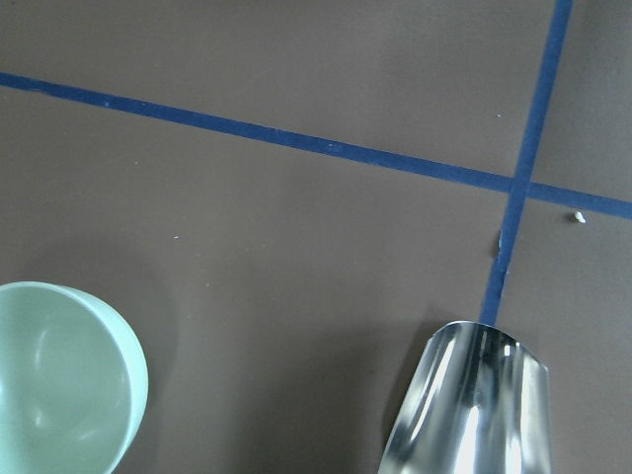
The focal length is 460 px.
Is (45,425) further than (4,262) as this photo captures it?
No

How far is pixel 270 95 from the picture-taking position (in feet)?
1.02

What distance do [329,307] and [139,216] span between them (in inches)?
5.85

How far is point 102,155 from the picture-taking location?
1.076ft

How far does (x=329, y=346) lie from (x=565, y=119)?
207 mm

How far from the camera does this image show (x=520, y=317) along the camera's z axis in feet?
0.94

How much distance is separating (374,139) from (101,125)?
0.20m

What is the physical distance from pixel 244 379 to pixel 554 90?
0.902 ft

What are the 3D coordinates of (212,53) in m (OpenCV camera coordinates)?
(-0.072, -0.126, 0.316)

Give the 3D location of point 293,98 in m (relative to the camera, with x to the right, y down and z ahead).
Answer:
(-0.016, -0.093, 0.308)

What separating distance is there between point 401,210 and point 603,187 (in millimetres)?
123

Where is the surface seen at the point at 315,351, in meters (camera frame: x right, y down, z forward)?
(-0.001, 0.077, 0.305)

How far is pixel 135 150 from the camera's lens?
1.064ft

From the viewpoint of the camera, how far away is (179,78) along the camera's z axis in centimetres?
31.9

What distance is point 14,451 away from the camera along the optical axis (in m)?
0.31

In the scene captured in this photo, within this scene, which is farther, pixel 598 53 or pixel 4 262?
pixel 4 262

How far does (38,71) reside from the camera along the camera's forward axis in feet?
1.10

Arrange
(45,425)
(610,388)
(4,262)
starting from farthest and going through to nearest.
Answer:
(4,262) → (45,425) → (610,388)

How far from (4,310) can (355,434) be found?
0.799 feet

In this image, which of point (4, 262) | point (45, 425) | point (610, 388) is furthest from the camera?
point (4, 262)

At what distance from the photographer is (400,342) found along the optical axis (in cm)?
29.7

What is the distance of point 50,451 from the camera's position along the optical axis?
31.2cm

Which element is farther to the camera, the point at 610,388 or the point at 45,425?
the point at 45,425
